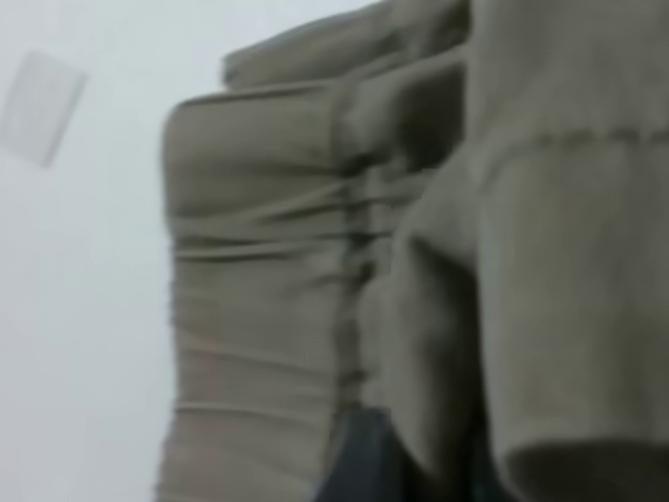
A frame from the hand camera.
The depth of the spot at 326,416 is 8.6 in.
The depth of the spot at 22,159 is 12.1 in.
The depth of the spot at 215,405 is 9.1 in.
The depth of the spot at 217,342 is 9.1 in.
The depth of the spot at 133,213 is 11.4 in.
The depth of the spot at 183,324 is 9.2 in.
